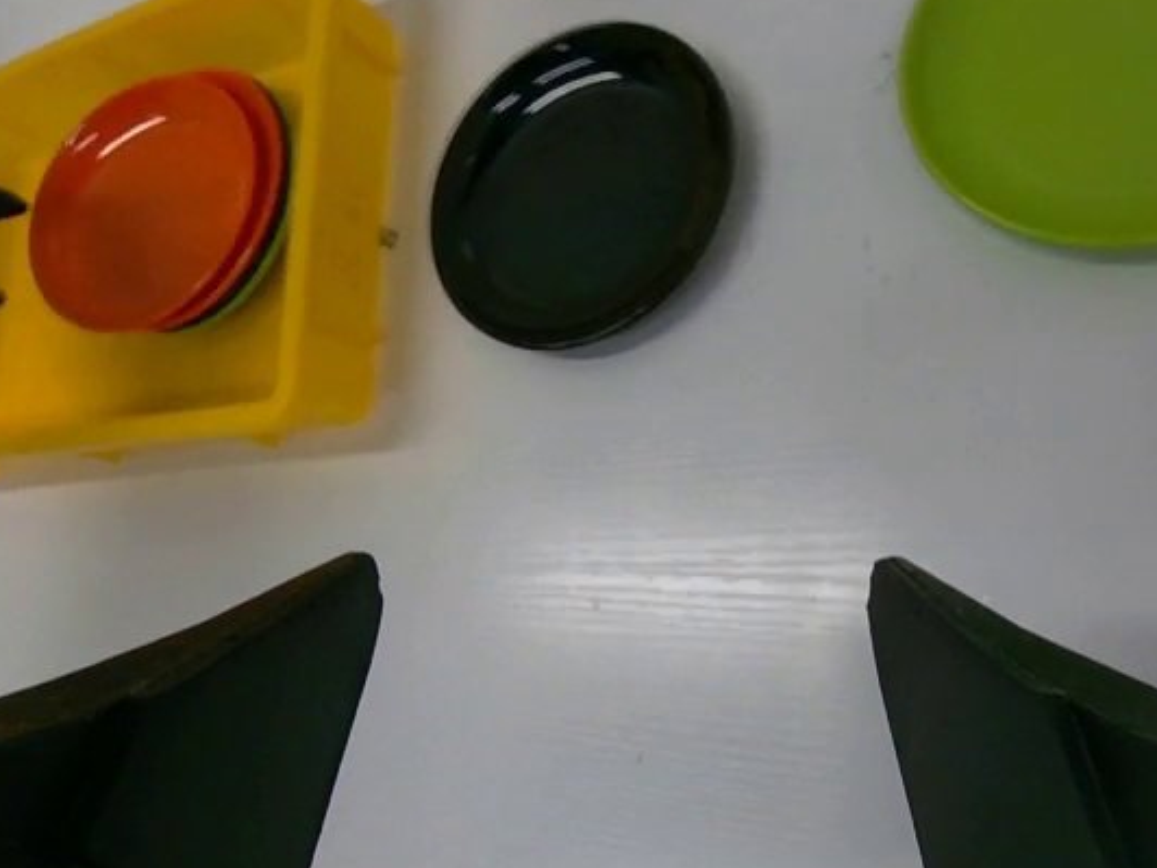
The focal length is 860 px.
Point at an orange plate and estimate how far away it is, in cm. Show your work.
Pixel: (144, 205)
Endpoints: (49, 301), (240, 111)
Span in the image = √((240 − 49)² + (301 − 111)²) = 269 px
Physical span ≈ 14.9 cm
Distance from the camera = focal length × physical span ÷ span in the image = 860 × 14.9 ÷ 269 = 47.6 cm
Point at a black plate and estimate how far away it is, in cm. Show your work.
Pixel: (583, 179)
Endpoints: (460, 310), (706, 64)
Span in the image = √((706 − 460)² + (310 − 64)²) = 348 px
Physical span ≈ 14.8 cm
Distance from the camera = focal length × physical span ÷ span in the image = 860 × 14.8 ÷ 348 = 36.6 cm
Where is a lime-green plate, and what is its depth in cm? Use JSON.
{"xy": [1101, 96], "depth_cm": 29.4}
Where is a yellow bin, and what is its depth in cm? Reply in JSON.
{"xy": [33, 383], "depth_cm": 53.8}
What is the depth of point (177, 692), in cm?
8.7
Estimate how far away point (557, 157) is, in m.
0.386
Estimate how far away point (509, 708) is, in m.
0.357
